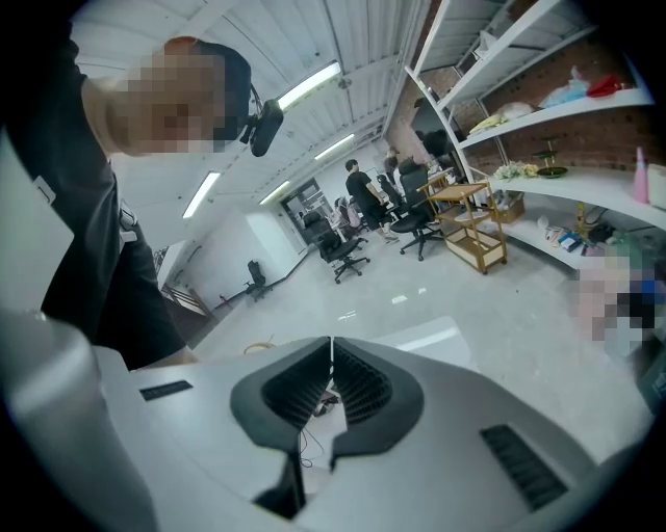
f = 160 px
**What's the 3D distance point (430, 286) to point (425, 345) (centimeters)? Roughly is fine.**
About 101 centimeters.

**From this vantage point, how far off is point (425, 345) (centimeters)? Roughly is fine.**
About 49 centimeters.

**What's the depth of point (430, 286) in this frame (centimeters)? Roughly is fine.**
About 132 centimeters.

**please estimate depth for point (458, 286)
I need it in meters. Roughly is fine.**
About 1.11 meters.

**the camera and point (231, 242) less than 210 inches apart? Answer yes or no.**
Yes.

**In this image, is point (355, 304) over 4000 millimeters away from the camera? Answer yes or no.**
No.

